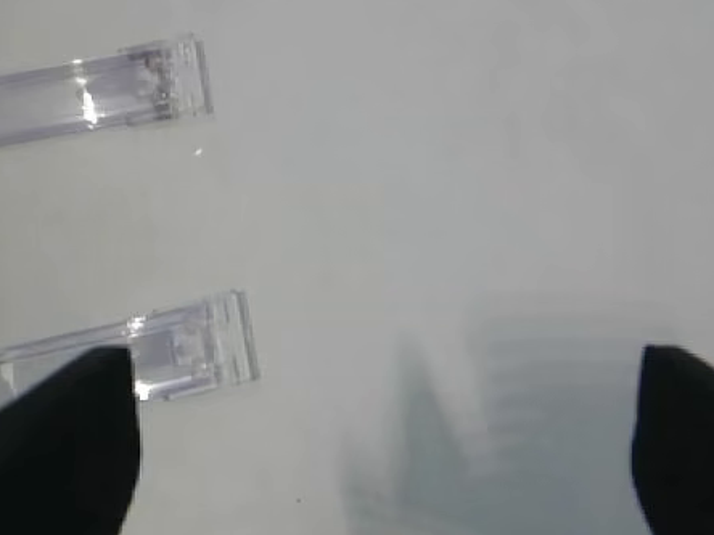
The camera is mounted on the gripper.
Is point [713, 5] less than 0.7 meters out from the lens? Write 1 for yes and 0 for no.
1
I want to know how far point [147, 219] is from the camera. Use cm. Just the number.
34.4
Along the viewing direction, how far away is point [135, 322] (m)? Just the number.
0.333
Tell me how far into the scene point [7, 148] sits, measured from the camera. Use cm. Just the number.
35.4
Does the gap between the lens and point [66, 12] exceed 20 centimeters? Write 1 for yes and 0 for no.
1
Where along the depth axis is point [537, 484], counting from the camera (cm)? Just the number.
31.1
